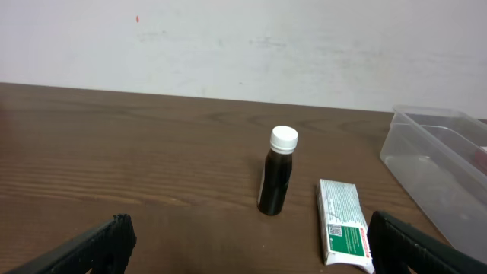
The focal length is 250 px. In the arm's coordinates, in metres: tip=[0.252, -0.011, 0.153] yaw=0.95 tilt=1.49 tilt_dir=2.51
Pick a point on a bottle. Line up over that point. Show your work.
Bottle: at (278, 166)
Going straight down, the gripper lands: below the image
Error right in the image ≈ 0.047 m
Error up in the image ≈ 0.159 m
Image right, in the arm's axes = (cos(yaw), sin(yaw)) = (cos(0.95), sin(0.95)) = (0.582, 0.813)
Image up, in the arm's axes = (-sin(yaw), cos(yaw)) = (-0.813, 0.582)
Move = error right * image right + error up * image up = 0.047 * (0.582, 0.813) + 0.159 * (-0.813, 0.582) = (-0.102, 0.131) m
Target = tip + move = (0.252, -0.011) + (-0.102, 0.131) = (0.150, 0.120) m
Distance to move = sqrt((-0.102)^2 + 0.131^2) = 0.166 m
Lined up to begin with (within 0.02 m)? 0.166 >= 0.02, so no
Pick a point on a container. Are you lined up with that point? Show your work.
Container: at (434, 153)
Going straight down, the gripper lands: below the image
Error right in the image ≈ 0.263 m
Error up in the image ≈ 0.208 m
Image right, in the arm's axes = (cos(yaw), sin(yaw)) = (cos(0.95), sin(0.95)) = (0.582, 0.813)
Image up, in the arm's axes = (-sin(yaw), cos(yaw)) = (-0.813, 0.582)
Move = error right * image right + error up * image up = 0.263 * (0.582, 0.813) + 0.208 * (-0.813, 0.582) = (-0.016, 0.335) m
Target = tip + move = (0.252, -0.011) + (-0.016, 0.335) = (0.236, 0.324) m
Distance to move = sqrt((-0.016)^2 + 0.335^2) = 0.335 m
Lined up (within 0.02 m)? 0.335 >= 0.02, so no
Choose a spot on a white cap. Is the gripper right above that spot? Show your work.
White cap: at (284, 134)
Going straight down, the gripper lands: below the image
Error right in the image ≈ 0.050 m
Error up in the image ≈ 0.170 m
Image right, in the arm's axes = (cos(yaw), sin(yaw)) = (cos(0.95), sin(0.95)) = (0.582, 0.813)
Image up, in the arm's axes = (-sin(yaw), cos(yaw)) = (-0.813, 0.582)
Move = error right * image right + error up * image up = 0.050 * (0.582, 0.813) + 0.170 * (-0.813, 0.582) = (-0.109, 0.140) m
Target = tip + move = (0.252, -0.011) + (-0.109, 0.140) = (0.143, 0.129) m
Distance to move = sqrt((-0.109)^2 + 0.140^2) = 0.177 m
Lined up (within 0.02 m)? 0.177 >= 0.02, so no
